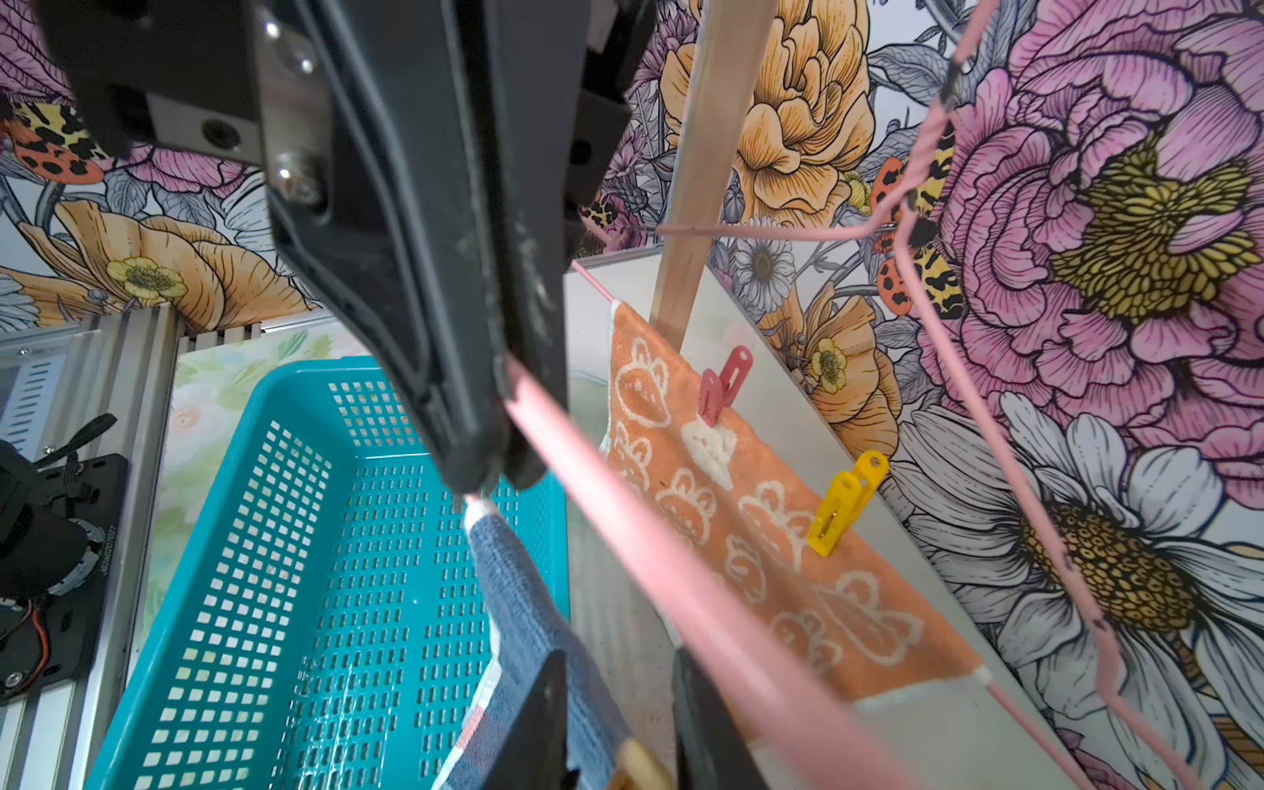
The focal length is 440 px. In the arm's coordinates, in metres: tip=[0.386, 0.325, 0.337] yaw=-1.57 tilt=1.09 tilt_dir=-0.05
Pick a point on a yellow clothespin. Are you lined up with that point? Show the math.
Yellow clothespin: at (845, 502)
Spot straight below the gripper: (584, 731)
Offset right in the image ≈ 0.106 m
Offset up in the image ≈ 0.071 m
Image right, in the arm's axes = (cos(yaw), sin(yaw)) = (cos(-1.57), sin(-1.57)) = (0.001, -1.000)
Image up, in the arm's axes = (-sin(yaw), cos(yaw)) = (1.000, 0.001)
Move = offset right × image right + offset up × image up = 0.106 × (0.001, -1.000) + 0.071 × (1.000, 0.001) = (0.071, -0.106) m
Goal = tip + move = (0.386, 0.325) + (0.071, -0.106) = (0.457, 0.219) m
Length of the move = √(0.071² + (-0.106)²) = 0.128 m
Lined up (within 0.02 m)? 0.128 ≥ 0.02, so no
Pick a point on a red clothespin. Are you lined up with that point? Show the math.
Red clothespin: at (721, 395)
Spot straight below the gripper: (584, 731)
Offset right in the image ≈ 0.059 m
Offset up in the image ≈ 0.129 m
Image right, in the arm's axes = (cos(yaw), sin(yaw)) = (cos(-1.57), sin(-1.57)) = (0.001, -1.000)
Image up, in the arm's axes = (-sin(yaw), cos(yaw)) = (1.000, 0.001)
Move = offset right × image right + offset up × image up = 0.059 × (0.001, -1.000) + 0.129 × (1.000, 0.001) = (0.129, -0.059) m
Goal = tip + move = (0.386, 0.325) + (0.129, -0.059) = (0.515, 0.266) m
Length of the move = √(0.129² + (-0.059)²) = 0.142 m
Lined up (within 0.02 m)? 0.142 ≥ 0.02, so no
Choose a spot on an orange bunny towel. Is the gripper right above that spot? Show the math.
Orange bunny towel: at (752, 532)
Spot straight below the gripper: (584, 731)
Offset right in the image ≈ 0.096 m
Offset up in the image ≈ 0.092 m
Image right, in the arm's axes = (cos(yaw), sin(yaw)) = (cos(-1.57), sin(-1.57)) = (0.001, -1.000)
Image up, in the arm's axes = (-sin(yaw), cos(yaw)) = (1.000, 0.001)
Move = offset right × image right + offset up × image up = 0.096 × (0.001, -1.000) + 0.092 × (1.000, 0.001) = (0.092, -0.096) m
Goal = tip + move = (0.386, 0.325) + (0.092, -0.096) = (0.478, 0.229) m
Length of the move = √(0.092² + (-0.096)²) = 0.133 m
Lined up (within 0.02 m)? 0.133 ≥ 0.02, so no
